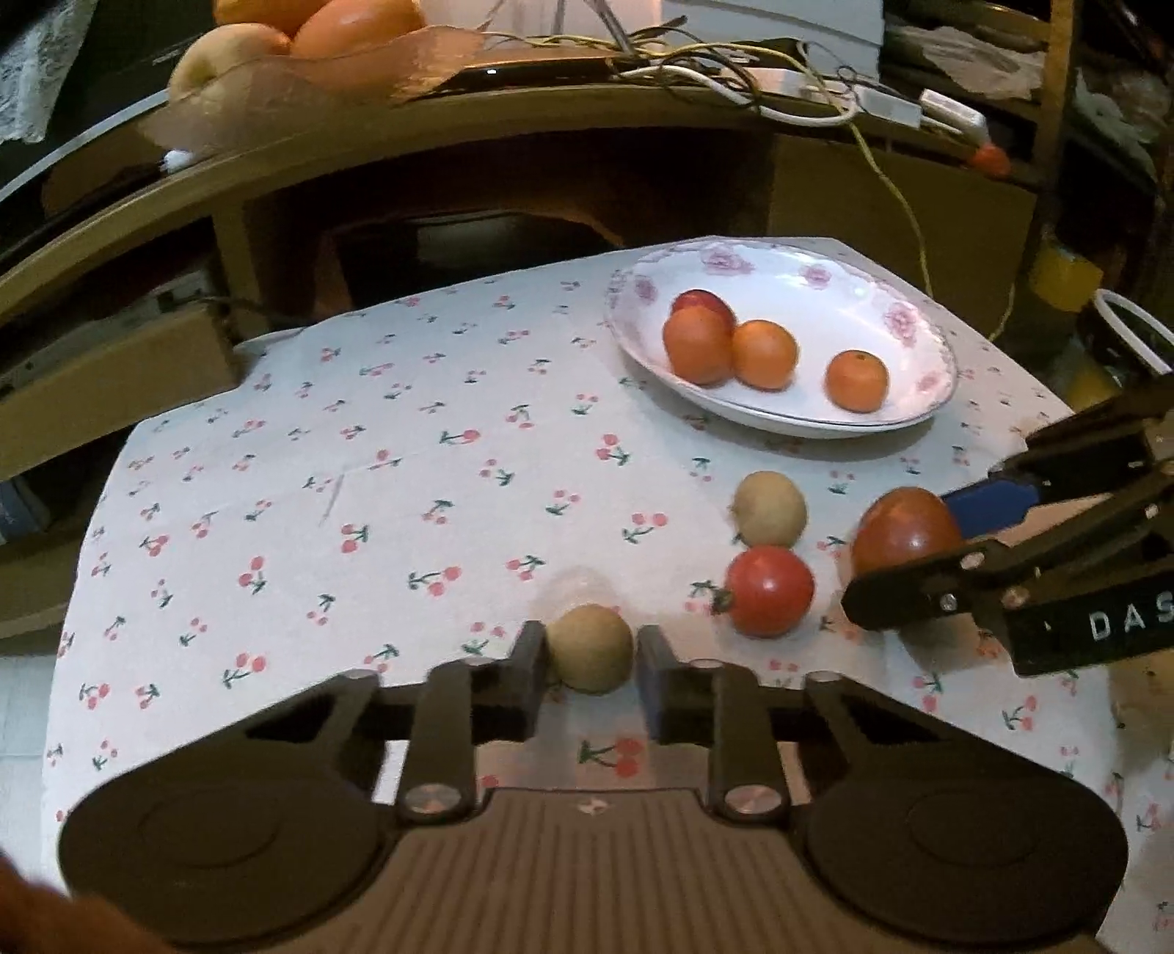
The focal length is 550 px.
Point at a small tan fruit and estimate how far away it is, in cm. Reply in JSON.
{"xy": [589, 646], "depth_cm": 14.5}
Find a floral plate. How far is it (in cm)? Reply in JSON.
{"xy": [910, 346], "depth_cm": 25.1}
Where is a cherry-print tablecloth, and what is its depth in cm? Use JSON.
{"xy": [331, 470], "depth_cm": 22.2}
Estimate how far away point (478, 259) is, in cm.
40.3
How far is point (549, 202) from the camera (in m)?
0.358
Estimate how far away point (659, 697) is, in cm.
10.9
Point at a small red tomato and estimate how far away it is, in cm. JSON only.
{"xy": [771, 591], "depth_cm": 15.5}
